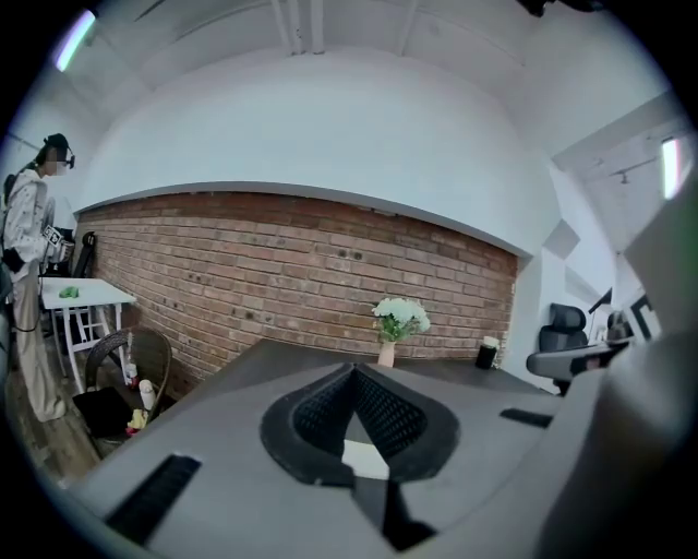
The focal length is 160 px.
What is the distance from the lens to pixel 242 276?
0.698 metres

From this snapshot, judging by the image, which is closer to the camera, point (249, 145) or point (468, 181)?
point (249, 145)

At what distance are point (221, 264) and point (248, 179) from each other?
16.65 inches

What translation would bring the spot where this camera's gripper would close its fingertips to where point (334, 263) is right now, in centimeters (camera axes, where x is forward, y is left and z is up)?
(62.3, 8.8, 12.7)

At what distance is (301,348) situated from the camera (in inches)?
26.49

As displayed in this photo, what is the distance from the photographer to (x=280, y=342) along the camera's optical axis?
2.259 ft

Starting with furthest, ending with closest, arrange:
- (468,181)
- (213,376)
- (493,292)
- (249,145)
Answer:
(493,292)
(468,181)
(249,145)
(213,376)

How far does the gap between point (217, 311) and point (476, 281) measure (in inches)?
53.97

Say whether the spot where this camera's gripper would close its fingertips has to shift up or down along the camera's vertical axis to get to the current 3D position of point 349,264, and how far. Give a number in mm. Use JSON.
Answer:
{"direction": "up", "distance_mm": 123}

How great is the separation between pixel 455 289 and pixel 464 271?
11.6 centimetres

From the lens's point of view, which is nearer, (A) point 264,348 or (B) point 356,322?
(A) point 264,348

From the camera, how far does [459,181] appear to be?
640mm

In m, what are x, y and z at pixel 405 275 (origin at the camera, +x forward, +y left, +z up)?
(0.758, -0.251, 0.021)

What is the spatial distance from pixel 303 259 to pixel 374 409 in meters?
0.704

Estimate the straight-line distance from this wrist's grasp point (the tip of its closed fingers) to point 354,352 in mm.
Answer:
680

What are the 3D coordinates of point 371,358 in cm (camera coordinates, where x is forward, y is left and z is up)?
(68.6, -8.5, -34.7)

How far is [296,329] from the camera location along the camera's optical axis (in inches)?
28.01

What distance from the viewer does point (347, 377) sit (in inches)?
3.78

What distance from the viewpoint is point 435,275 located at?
0.771 meters

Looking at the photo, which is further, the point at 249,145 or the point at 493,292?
the point at 493,292

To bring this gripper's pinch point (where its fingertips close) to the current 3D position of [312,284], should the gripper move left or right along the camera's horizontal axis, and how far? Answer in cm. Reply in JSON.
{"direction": "left", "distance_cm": 18.4}

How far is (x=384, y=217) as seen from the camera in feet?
2.481

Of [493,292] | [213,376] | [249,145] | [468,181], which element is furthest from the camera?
[493,292]

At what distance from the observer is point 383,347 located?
1.907 feet

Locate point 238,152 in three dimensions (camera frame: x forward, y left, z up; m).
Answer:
(0.567, 0.535, 0.602)

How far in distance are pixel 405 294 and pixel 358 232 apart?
365 millimetres

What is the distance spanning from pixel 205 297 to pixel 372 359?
2.877 ft
